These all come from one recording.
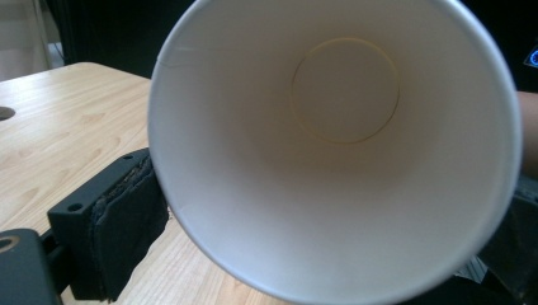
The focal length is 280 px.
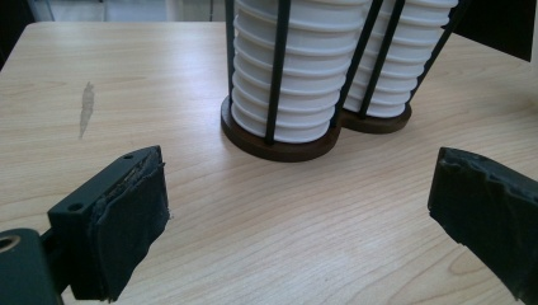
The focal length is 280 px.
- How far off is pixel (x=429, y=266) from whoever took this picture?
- 0.163 metres
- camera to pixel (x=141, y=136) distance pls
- 0.220 metres
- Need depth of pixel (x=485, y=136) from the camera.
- 0.287 metres
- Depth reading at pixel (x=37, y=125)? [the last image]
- 0.215 metres
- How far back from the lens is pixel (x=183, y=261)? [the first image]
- 0.242 metres
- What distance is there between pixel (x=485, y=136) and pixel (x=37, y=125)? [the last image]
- 0.416 metres
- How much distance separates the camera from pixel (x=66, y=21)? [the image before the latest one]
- 1.259 metres
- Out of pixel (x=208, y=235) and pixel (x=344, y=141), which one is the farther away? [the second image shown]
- pixel (x=344, y=141)
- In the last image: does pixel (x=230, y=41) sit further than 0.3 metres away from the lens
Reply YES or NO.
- NO
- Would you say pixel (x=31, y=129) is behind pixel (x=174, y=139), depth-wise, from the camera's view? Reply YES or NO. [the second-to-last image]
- YES
